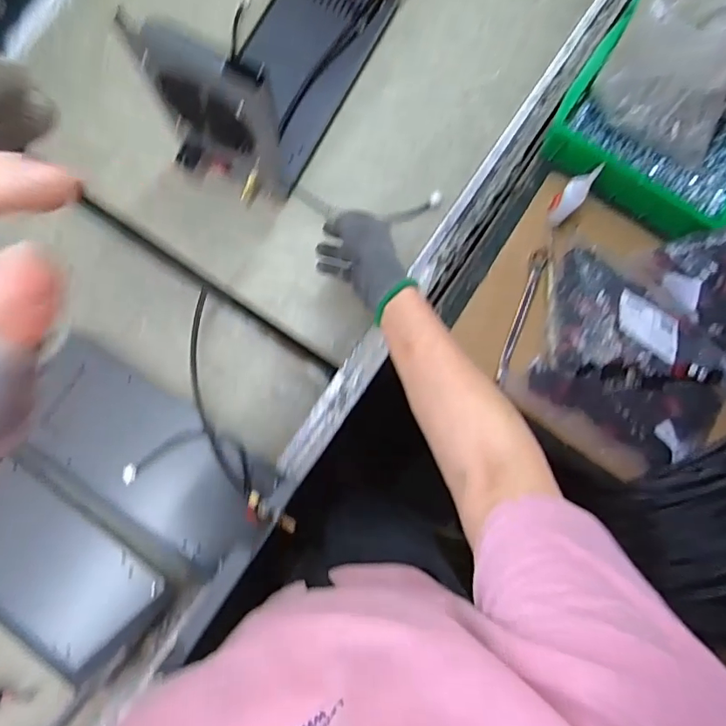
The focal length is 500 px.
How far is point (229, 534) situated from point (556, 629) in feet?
1.505

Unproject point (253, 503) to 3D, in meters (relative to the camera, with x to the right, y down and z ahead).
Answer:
(-0.134, 0.171, 0.611)

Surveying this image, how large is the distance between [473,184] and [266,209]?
0.962 feet

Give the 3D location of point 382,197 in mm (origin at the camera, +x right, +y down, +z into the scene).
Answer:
(26, -230, 702)

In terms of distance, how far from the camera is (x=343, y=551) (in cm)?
59.2

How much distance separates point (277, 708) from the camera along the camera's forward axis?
0.877 ft

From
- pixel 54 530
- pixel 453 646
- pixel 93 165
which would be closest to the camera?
pixel 453 646

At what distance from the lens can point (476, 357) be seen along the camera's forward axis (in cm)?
64.8

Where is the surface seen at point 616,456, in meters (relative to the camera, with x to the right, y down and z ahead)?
(0.317, 0.117, 0.649)

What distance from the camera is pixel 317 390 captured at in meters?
0.661

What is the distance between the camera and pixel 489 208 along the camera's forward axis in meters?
0.712

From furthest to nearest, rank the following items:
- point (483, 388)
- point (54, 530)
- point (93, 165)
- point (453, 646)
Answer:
1. point (93, 165)
2. point (54, 530)
3. point (483, 388)
4. point (453, 646)

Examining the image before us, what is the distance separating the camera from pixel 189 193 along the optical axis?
0.676m

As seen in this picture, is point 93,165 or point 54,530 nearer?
point 54,530

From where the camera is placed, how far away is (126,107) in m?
0.673

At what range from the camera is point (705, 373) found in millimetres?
641

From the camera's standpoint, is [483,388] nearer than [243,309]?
Yes

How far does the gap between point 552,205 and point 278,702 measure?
65.0cm

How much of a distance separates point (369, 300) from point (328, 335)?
0.564 feet

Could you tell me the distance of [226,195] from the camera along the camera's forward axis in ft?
2.228

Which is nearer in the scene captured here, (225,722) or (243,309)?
(225,722)

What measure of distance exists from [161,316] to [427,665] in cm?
53.5

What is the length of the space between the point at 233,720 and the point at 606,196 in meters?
0.755
